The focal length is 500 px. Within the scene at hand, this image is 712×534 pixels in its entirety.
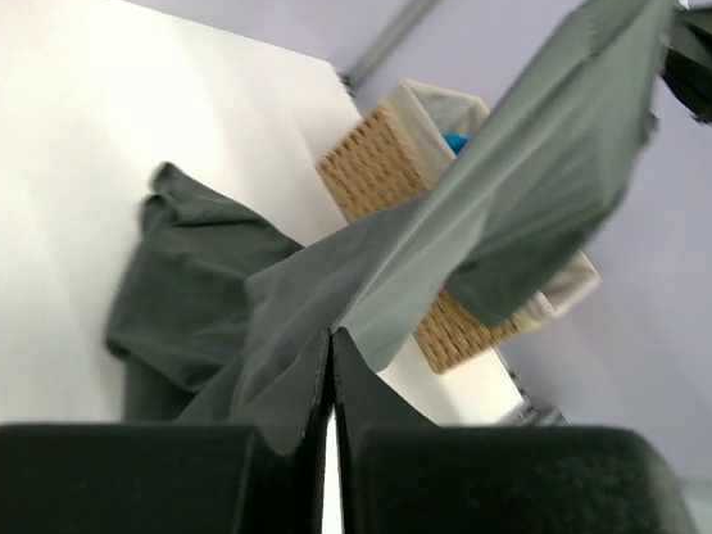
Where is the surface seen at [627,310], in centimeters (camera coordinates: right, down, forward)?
(41.0, 6.5, 76.3)

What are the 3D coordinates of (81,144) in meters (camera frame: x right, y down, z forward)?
(-0.273, -0.122, 0.487)

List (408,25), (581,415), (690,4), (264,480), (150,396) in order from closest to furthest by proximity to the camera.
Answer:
1. (264,480)
2. (150,396)
3. (690,4)
4. (581,415)
5. (408,25)

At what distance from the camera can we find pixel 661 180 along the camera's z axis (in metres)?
0.718

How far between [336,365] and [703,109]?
380 mm

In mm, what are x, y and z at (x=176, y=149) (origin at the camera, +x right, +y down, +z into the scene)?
(-206, -135, 568)

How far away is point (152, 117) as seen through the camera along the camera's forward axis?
1.871 ft

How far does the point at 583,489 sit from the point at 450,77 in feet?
3.133

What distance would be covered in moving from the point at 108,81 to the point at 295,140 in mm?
268

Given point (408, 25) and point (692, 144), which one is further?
point (408, 25)

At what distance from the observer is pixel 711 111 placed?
35.9 cm

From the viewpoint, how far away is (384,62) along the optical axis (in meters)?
0.988

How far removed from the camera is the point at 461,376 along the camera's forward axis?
0.709 metres

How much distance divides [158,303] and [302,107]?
1.552 feet

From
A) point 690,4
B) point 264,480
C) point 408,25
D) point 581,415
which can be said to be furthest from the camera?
point 408,25

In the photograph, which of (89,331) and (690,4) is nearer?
(89,331)

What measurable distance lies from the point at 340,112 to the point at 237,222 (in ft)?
1.355

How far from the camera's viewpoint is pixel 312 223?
0.665m

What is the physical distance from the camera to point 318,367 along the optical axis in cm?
10.9

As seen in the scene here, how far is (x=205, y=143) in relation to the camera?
60.8 cm

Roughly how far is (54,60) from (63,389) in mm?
362

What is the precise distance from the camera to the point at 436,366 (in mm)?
671

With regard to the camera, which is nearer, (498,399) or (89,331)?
(89,331)
